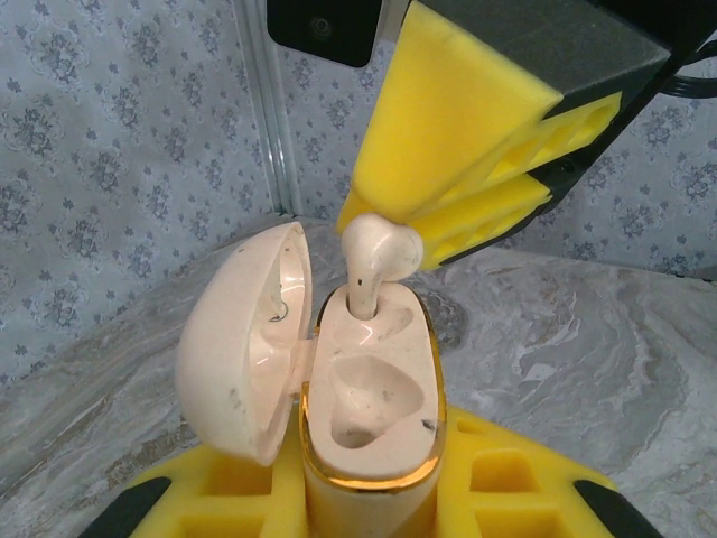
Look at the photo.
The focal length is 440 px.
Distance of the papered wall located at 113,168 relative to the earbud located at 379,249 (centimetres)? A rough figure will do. Looks like 58 cm.
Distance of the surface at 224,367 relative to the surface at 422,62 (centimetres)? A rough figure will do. Looks like 6 cm.
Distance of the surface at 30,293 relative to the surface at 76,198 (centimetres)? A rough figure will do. Looks like 12 cm.
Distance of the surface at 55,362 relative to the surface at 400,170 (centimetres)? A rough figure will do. Looks like 55 cm.
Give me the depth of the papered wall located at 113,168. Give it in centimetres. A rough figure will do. 56 cm or so.
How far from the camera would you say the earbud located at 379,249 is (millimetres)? Looks like 84 mm.
